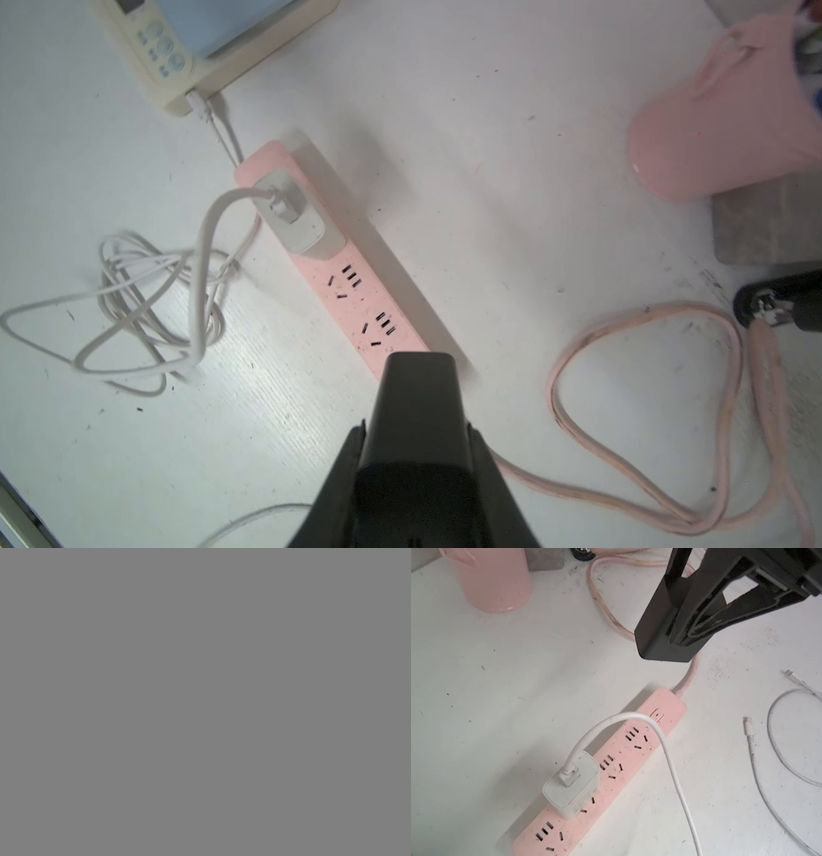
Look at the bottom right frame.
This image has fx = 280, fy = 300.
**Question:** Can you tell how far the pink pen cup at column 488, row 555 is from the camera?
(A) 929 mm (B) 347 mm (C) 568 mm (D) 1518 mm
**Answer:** B

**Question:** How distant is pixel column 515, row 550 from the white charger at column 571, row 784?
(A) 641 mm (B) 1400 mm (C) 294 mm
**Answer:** C

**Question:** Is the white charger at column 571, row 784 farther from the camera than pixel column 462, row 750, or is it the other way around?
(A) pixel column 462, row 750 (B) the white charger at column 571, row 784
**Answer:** A

